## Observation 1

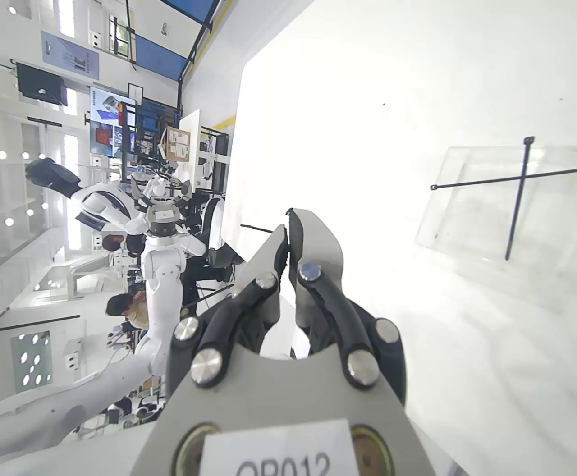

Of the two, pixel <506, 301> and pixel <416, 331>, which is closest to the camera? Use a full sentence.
When pixel <506, 301> and pixel <416, 331> are compared by distance to the camera, the closer is pixel <506, 301>.

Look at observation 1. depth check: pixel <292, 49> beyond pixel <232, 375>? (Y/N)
Y

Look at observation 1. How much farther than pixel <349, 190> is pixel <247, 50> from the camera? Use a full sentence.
Depth-wise, pixel <247, 50> exceeds pixel <349, 190> by 164.7 centimeters.

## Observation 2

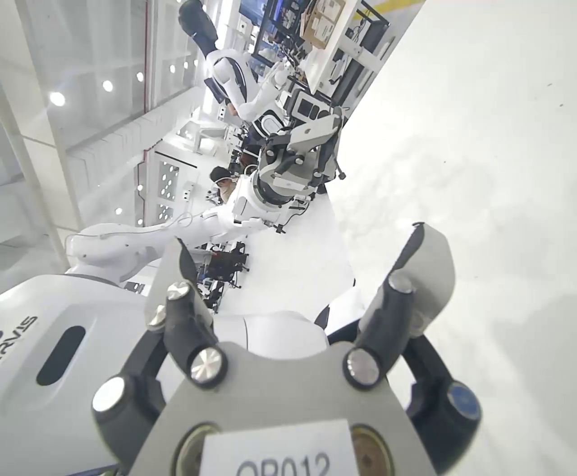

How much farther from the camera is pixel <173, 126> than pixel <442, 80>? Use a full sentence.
Pixel <173, 126> sits deeper in the scene than pixel <442, 80>, by 495.7 centimeters.

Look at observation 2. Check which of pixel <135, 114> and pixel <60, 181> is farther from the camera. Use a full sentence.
Of pixel <135, 114> and pixel <60, 181>, the camera is farther from pixel <135, 114>.

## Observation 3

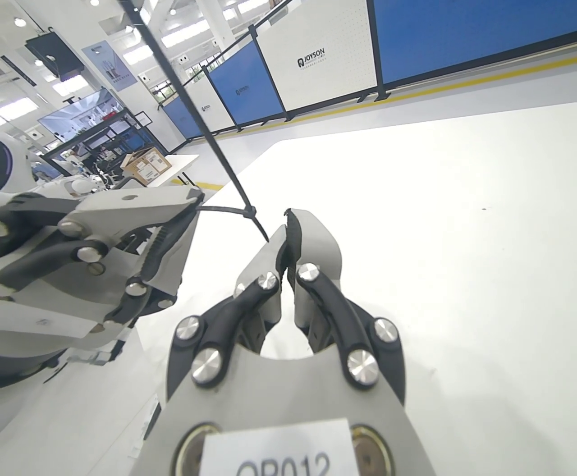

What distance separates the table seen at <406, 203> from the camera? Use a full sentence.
Judging by eye, the table seen at <406, 203> is 27.3 centimeters from the camera.

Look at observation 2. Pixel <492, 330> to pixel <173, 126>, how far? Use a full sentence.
A straight line from pixel <492, 330> to pixel <173, 126> would be 660.7 centimeters long.

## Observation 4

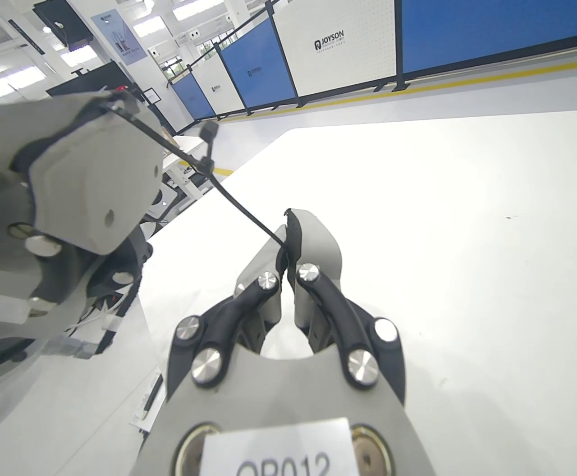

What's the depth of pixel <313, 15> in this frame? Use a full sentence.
In this image, the depth of pixel <313, 15> is roughly 196.4 centimeters.

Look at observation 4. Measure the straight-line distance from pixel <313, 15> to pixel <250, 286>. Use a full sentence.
The estimated distance from pixel <250, 286> to pixel <313, 15> is 280.4 centimeters.

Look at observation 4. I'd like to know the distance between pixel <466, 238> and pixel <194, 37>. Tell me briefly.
Straight-line distance, pixel <466, 238> to pixel <194, 37>: 562.1 centimeters.

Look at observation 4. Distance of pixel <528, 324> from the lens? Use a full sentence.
The depth of pixel <528, 324> is 15.4 centimeters.

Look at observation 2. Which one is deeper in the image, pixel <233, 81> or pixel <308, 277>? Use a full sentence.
Measured from the camera, the farther of pixel <308, 277> and pixel <233, 81> is pixel <308, 277>.

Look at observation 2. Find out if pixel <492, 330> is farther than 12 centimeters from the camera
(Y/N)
Y

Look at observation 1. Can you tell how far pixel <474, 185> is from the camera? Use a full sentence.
From where the picture was taken, pixel <474, 185> is about 19.8 centimeters away.

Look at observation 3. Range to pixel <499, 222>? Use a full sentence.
The distance between the lens and pixel <499, 222> is 20.7 centimeters.

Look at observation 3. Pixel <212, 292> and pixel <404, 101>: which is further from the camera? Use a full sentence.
For pixel <212, 292> versus pixel <404, 101>, the deeper object is pixel <404, 101>.

